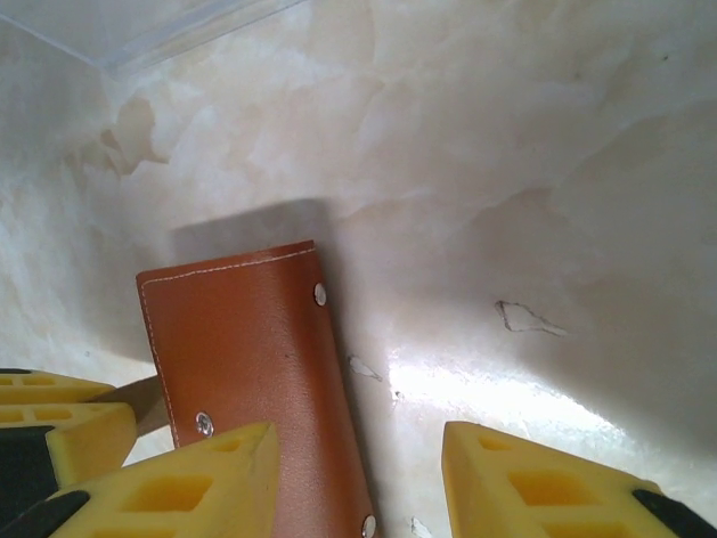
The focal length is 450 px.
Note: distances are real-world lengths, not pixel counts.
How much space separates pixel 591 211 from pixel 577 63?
30mm

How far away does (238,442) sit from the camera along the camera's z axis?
0.261ft

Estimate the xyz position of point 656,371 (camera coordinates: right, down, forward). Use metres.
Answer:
(0.063, 0.021, 0.093)

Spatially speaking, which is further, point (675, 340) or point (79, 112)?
point (79, 112)

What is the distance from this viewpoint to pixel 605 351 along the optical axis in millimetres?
98

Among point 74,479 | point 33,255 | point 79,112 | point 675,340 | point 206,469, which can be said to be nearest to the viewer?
point 206,469

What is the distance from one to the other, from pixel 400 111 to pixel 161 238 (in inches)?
4.57

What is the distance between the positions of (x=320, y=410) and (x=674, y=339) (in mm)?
87

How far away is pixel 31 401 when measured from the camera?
15.6 cm

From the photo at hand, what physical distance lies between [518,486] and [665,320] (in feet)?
0.161

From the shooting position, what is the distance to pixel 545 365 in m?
0.106

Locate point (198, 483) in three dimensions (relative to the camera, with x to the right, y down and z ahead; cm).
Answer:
(-2.5, 3.4, 6.9)

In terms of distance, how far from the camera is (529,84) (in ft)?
0.313

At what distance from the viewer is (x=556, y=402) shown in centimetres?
10.6

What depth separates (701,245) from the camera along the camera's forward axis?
85 mm

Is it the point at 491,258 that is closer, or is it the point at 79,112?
the point at 491,258

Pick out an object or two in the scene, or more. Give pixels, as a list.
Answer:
- clear tray (164, 30)

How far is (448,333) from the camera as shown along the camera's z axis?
0.118 m
